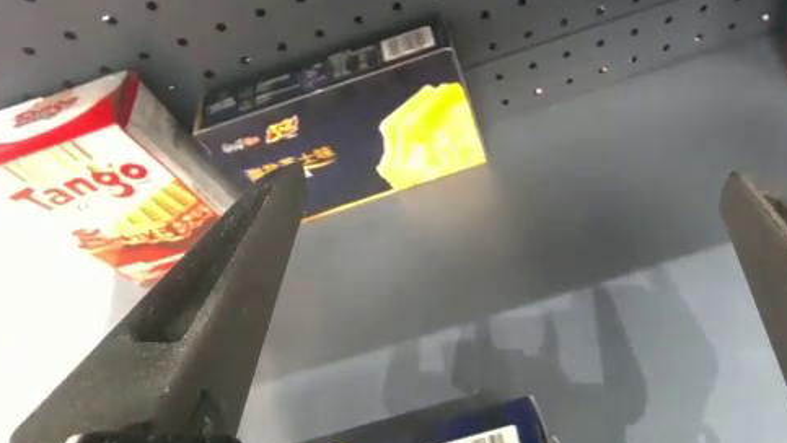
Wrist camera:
### I'm curious how long the dark blue cracker box at column 360, row 114 is.
Lengthwise, the dark blue cracker box at column 360, row 114 comes in at around 6.3 inches.

### Between the dark blue cracker box at column 360, row 114 and the red wafer box at column 82, row 155, what's the distance?
In the real scene, the dark blue cracker box at column 360, row 114 and the red wafer box at column 82, row 155 are separated by 6.0 inches, point to point.

### If I'm looking through this camera, how far away is the red wafer box at column 82, row 155?
From where the picture was taken, the red wafer box at column 82, row 155 is about 11.2 inches away.

### distance camera the dark blue cracker box at column 360, row 114
In this image, the depth of the dark blue cracker box at column 360, row 114 is roughly 12.9 inches.

